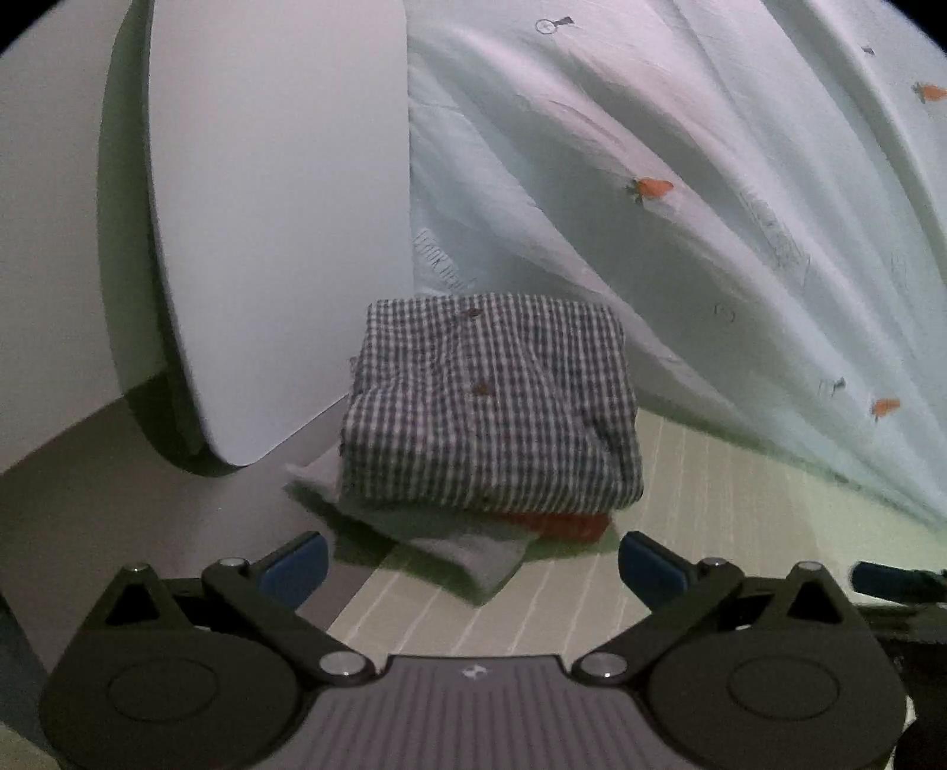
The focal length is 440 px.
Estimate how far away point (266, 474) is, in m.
0.382
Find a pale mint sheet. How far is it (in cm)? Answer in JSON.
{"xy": [711, 196], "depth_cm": 40.3}
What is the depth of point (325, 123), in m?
0.367
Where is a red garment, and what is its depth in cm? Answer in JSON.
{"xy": [569, 525], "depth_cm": 34.5}
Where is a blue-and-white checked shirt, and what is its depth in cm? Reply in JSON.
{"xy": [492, 409], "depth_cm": 31.9}
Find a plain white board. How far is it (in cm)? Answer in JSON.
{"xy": [279, 196], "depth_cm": 35.3}
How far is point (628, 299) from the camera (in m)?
0.511
